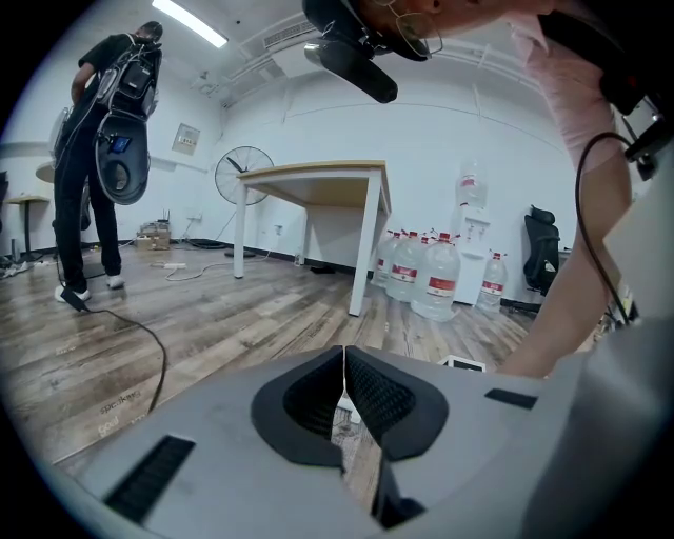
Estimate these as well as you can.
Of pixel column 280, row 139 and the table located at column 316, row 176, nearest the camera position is the table located at column 316, row 176.
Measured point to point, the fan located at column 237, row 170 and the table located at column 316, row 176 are 1.59 m apart.
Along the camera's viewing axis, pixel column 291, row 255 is 1.94 m out.
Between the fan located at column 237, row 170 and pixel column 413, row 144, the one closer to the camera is pixel column 413, row 144.
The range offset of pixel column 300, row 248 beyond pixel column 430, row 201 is 0.41 m.
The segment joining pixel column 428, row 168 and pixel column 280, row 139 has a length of 1.94 m.
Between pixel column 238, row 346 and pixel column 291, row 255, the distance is 1.61 m.
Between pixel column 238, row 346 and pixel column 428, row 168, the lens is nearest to pixel column 238, row 346.
